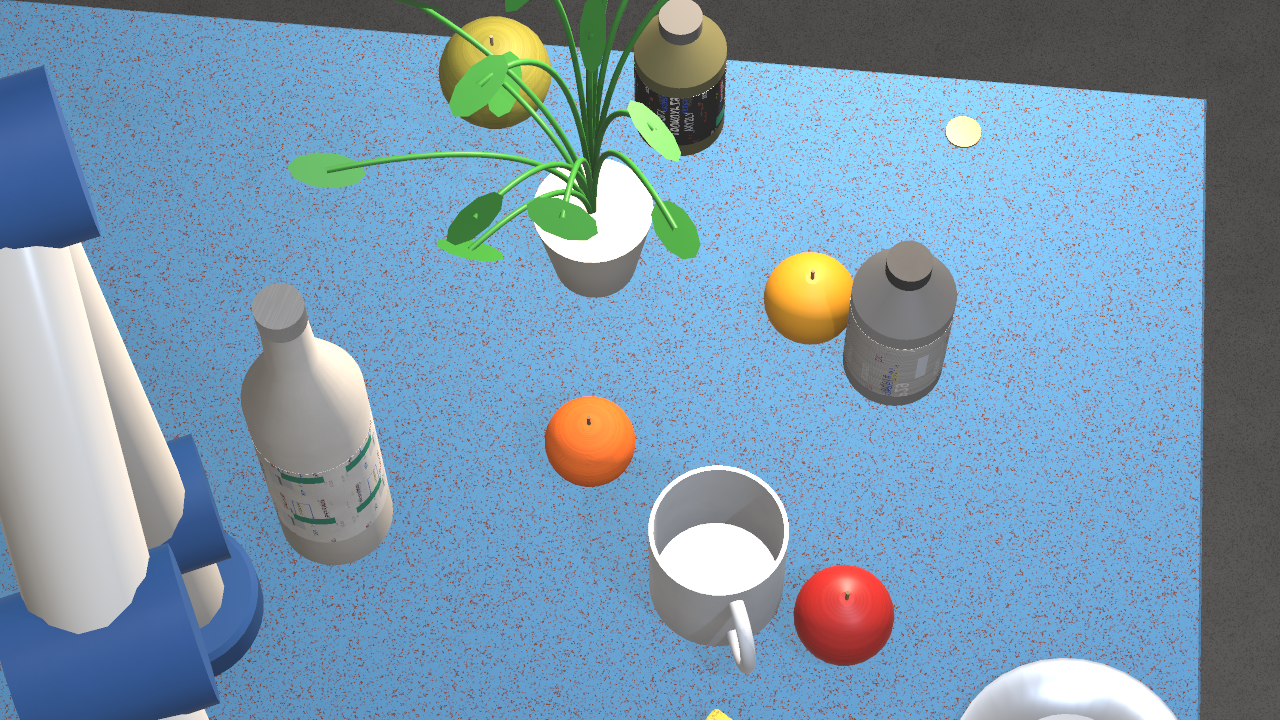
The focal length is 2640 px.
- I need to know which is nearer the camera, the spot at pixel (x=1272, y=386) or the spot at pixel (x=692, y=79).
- the spot at pixel (x=692, y=79)
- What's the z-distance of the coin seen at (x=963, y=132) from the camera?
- ~6.3ft
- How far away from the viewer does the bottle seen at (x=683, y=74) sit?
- ~6.0ft
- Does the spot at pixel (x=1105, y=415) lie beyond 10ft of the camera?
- no
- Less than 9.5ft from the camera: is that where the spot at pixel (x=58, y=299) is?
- yes
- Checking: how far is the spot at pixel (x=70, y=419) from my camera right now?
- ~3.9ft
